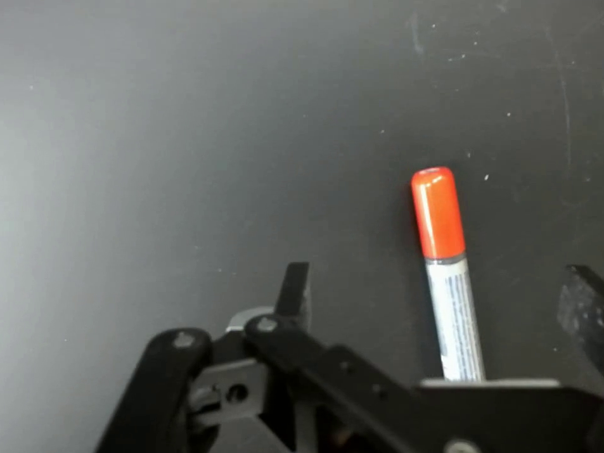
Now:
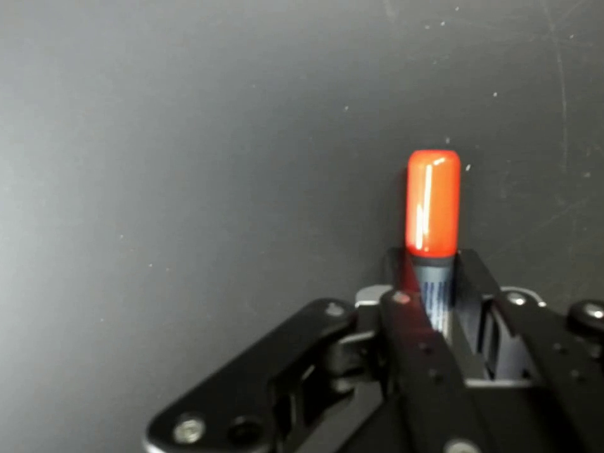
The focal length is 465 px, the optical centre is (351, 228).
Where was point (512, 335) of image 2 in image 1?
on the gripper
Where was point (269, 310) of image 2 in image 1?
[318, 302]
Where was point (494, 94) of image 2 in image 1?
[507, 114]
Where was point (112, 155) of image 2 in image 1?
[186, 177]
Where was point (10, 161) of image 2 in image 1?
[102, 185]
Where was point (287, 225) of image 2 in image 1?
[333, 230]
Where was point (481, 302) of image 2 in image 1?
on the gripper
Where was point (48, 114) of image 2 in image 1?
[133, 145]
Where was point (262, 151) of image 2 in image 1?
[312, 168]
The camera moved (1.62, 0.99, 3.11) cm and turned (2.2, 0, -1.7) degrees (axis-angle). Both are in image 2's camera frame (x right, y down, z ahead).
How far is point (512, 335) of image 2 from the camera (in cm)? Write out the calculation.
Same point in image 1: it moves with the camera, so can't triangulate
Estimated depth ≈ 11.1 cm
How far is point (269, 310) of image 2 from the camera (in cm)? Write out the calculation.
Same point in image 1: (318, 302)
Lens distortion: small
With the camera's turn undone = (318, 302) rotated by (-2.2, 0, 1.7) degrees = (315, 319)
Parallax in x = 315 − 269 = 46 px
Pixels from centre = 315 − 351 = -36 px
Depth = (focal length × move right − pixels from centre × move ahead) ÷ parallax = (465 × 1.62 − (-36) × 3.11) ÷ 46 = (753.3 − (-111.96)) ÷ 46 = 865.26 ÷ 46 = 18.8 cm
